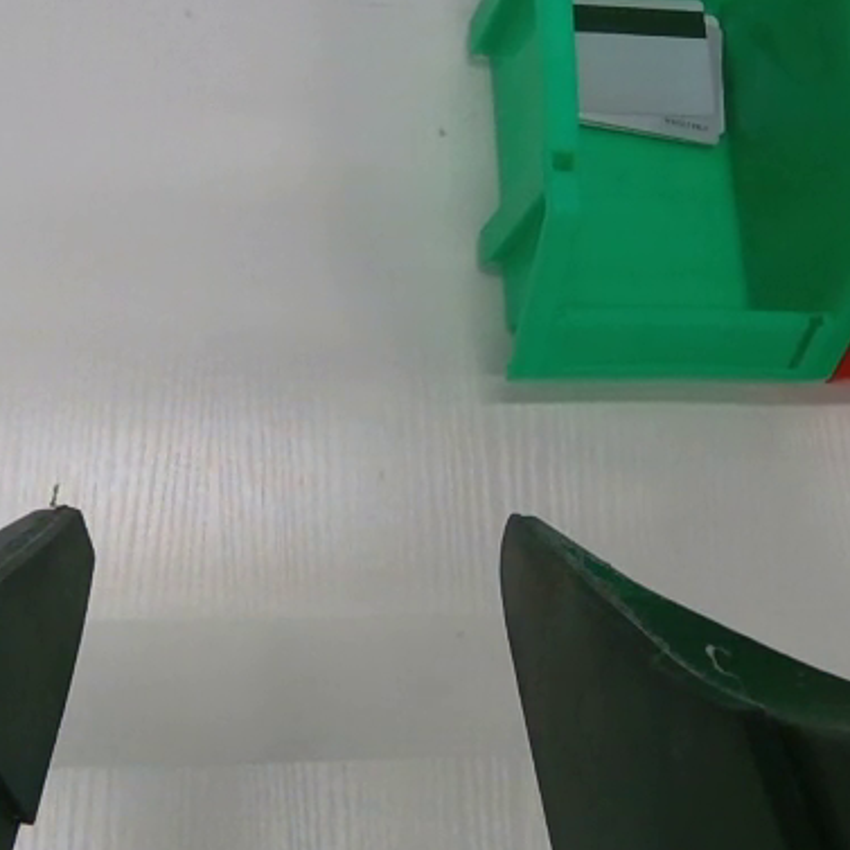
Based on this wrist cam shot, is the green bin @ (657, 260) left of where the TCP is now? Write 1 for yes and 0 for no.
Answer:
0
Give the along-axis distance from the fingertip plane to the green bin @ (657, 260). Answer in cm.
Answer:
18.7 cm
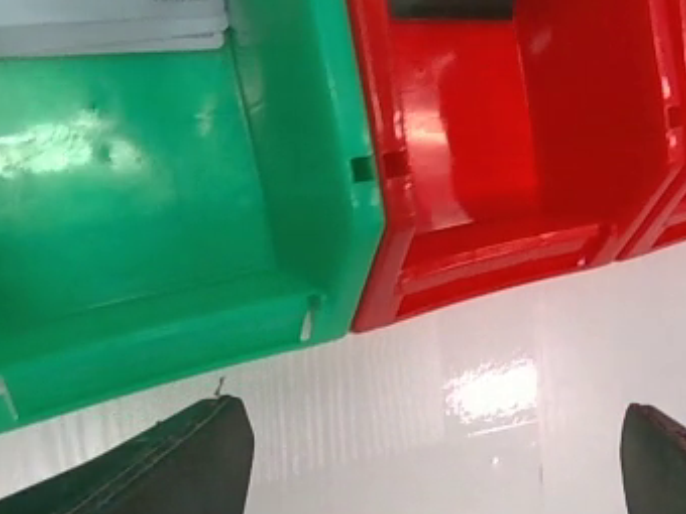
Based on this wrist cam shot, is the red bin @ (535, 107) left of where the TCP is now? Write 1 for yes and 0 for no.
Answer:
0
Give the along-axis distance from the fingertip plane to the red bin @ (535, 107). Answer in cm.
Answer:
19.4 cm
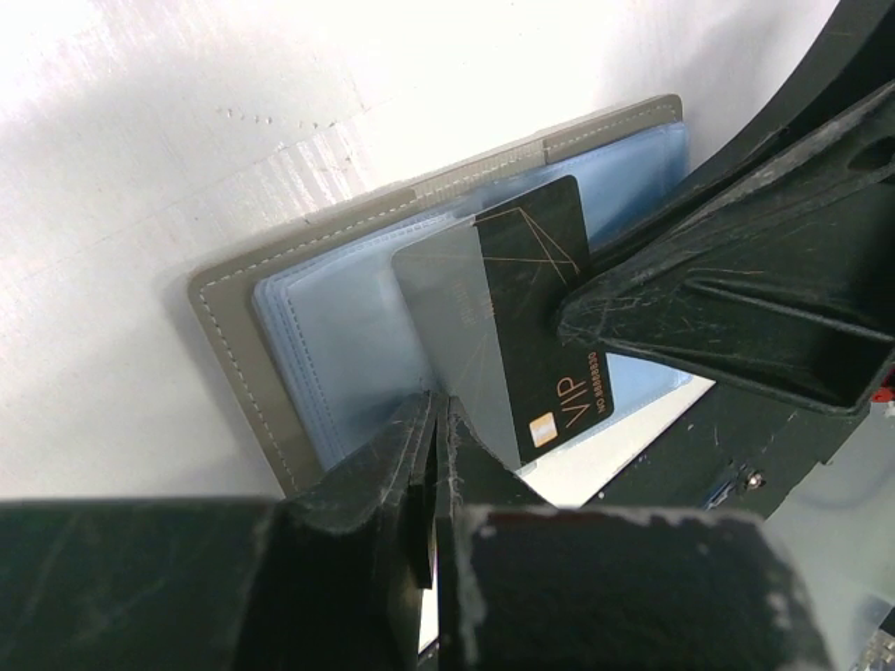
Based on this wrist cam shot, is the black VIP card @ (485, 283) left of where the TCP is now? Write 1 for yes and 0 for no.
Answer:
0
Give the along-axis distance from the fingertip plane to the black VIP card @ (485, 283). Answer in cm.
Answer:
2.2 cm
